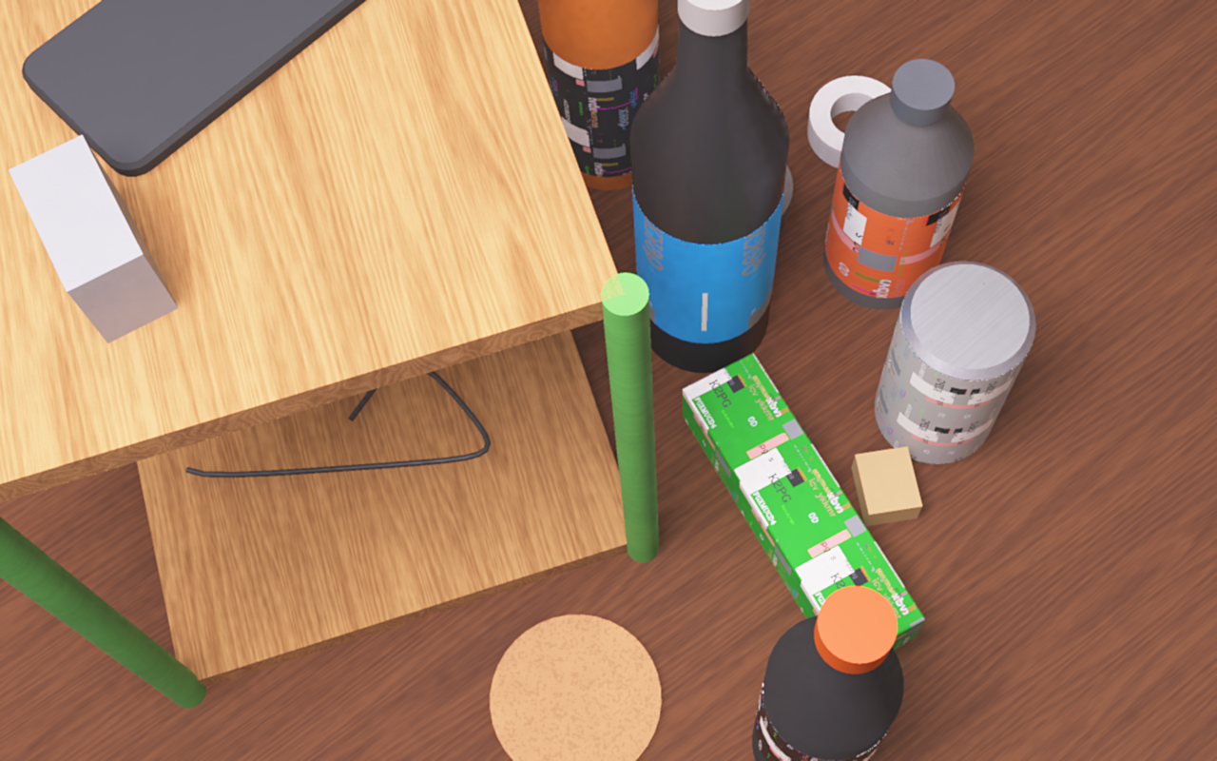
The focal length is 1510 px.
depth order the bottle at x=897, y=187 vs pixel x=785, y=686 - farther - the bottle at x=897, y=187
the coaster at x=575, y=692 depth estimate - 795 millimeters
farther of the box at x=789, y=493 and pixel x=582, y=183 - the box at x=789, y=493
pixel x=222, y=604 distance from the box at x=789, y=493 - 310 millimeters
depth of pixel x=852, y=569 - 780 millimeters
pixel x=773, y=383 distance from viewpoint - 868 millimeters
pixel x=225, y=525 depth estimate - 831 millimeters
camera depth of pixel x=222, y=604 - 812 millimeters
